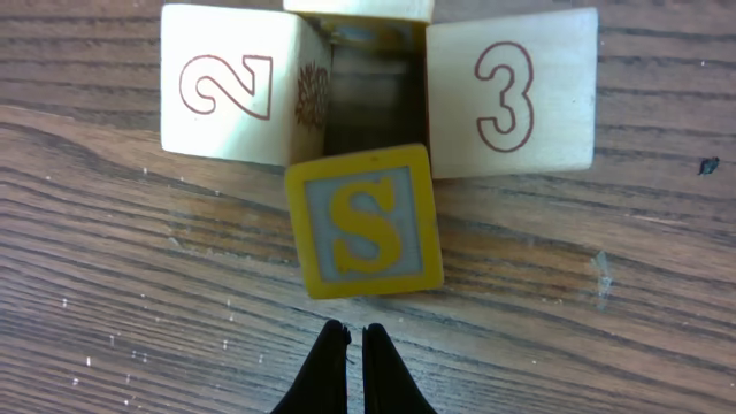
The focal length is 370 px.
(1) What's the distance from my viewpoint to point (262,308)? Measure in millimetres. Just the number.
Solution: 119
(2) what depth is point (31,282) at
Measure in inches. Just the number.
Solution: 5.1
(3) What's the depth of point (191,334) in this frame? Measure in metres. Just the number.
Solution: 0.124
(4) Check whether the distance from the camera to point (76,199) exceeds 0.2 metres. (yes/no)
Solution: No
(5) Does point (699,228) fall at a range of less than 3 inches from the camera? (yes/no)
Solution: No
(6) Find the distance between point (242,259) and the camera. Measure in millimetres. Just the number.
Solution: 117
